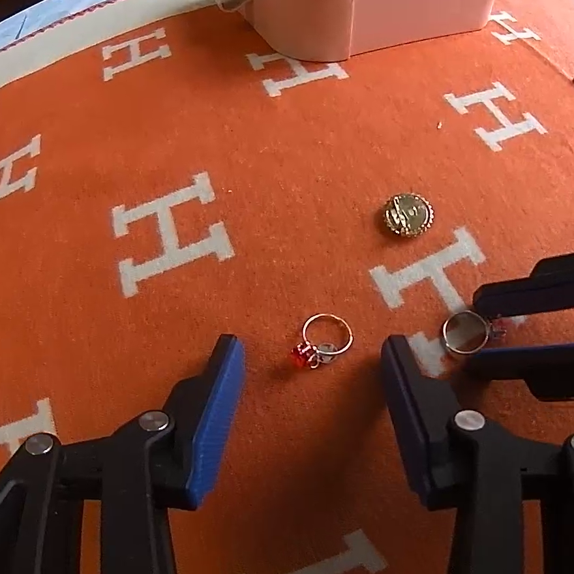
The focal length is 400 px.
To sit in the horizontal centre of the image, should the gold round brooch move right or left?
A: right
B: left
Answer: B
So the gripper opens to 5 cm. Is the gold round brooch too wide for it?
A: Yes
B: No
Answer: B
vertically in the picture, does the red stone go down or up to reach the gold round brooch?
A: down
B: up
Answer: B
